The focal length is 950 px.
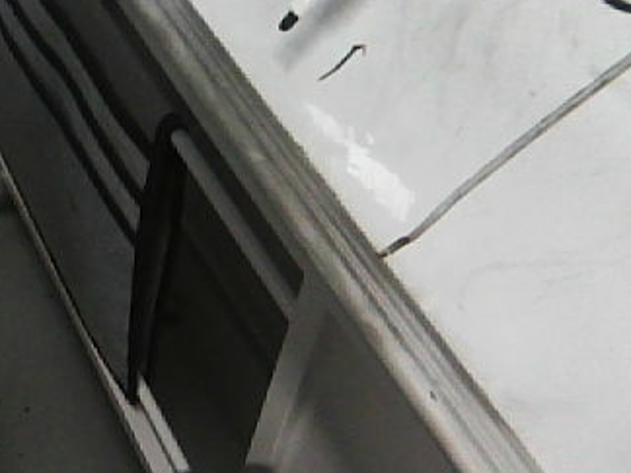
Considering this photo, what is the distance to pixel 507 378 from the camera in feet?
0.94

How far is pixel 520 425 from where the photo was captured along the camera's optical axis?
283 mm

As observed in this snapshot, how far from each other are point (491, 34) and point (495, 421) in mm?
126

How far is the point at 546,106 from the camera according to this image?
0.31m

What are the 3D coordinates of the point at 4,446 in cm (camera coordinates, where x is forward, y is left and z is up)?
(119.0, 39.9, -27.1)

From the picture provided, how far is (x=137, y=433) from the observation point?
2.416 ft

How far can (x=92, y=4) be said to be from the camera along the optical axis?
54.2 centimetres

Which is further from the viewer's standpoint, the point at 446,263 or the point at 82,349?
the point at 82,349

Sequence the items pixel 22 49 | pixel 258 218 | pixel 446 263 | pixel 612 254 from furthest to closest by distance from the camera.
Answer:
1. pixel 22 49
2. pixel 258 218
3. pixel 446 263
4. pixel 612 254

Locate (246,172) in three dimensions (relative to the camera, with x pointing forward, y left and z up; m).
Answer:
(0.356, 0.026, 0.024)

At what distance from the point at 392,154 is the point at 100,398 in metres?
1.01

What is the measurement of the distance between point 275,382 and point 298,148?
0.397 ft

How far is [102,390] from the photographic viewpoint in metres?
1.27

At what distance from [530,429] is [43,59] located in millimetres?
498

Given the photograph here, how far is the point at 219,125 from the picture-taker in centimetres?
36.4

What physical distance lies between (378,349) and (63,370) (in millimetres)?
1047

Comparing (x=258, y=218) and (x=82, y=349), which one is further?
(x=82, y=349)

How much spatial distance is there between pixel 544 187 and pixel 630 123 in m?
0.03

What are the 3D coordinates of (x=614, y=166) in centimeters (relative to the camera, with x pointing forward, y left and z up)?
(29.1, -8.7, 2.0)

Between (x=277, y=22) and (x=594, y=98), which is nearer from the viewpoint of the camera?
(x=594, y=98)

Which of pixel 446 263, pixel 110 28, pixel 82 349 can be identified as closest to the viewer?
pixel 446 263

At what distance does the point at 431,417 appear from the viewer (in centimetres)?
29.0

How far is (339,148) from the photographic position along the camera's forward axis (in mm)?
339
